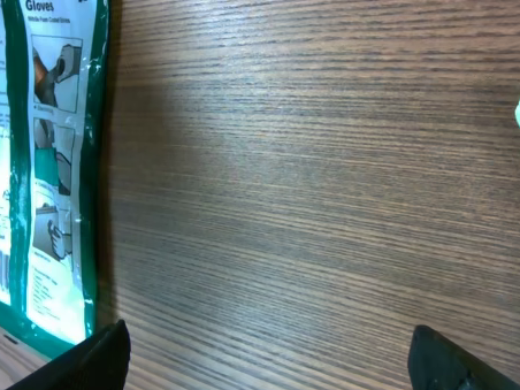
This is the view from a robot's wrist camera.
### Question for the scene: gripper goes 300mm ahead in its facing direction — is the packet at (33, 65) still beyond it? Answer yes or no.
No.

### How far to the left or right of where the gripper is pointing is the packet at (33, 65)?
140mm to the left, roughly.

